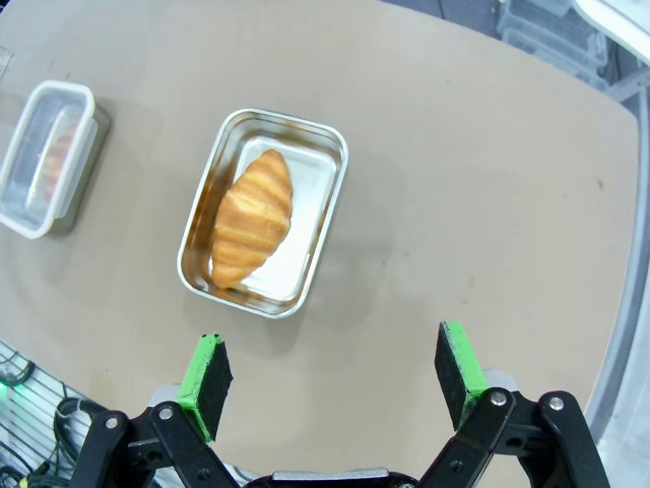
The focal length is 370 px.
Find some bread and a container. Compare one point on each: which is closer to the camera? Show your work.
Bread: at (254, 214), depth: about 33.6 cm
Container: at (312, 147), depth: about 38.3 cm
Comparison: 33.6 < 38.3
Answer: bread
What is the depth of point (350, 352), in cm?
37.7
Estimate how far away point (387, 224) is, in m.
0.38
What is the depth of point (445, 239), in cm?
37.9
